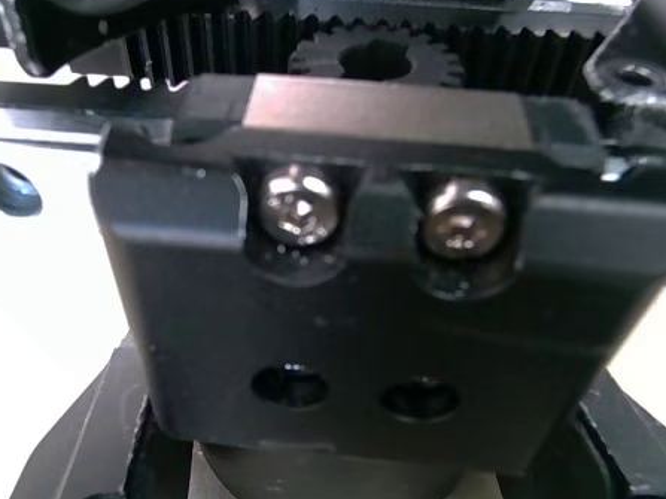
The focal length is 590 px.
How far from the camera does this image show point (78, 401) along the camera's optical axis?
0.220ft

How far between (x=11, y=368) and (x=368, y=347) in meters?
0.080

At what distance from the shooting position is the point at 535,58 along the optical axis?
0.212 ft

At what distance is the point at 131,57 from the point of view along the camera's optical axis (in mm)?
62

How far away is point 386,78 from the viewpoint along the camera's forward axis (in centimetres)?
6.3

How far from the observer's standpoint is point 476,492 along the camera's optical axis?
90mm

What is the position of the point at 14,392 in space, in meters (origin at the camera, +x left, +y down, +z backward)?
(0.055, 0.025, -0.097)

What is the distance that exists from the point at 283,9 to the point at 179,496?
0.059 m

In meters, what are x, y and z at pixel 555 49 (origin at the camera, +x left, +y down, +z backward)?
(-0.023, -0.021, -0.064)

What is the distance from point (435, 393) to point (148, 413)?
0.106ft

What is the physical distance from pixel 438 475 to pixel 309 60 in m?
0.055

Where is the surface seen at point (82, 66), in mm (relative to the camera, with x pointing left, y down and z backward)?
(26, -19, -61)

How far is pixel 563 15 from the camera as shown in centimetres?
6.6

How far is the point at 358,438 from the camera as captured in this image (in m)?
0.056

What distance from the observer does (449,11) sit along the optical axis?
0.065 meters

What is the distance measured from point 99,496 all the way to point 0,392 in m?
0.054

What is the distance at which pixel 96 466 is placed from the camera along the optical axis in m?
0.058
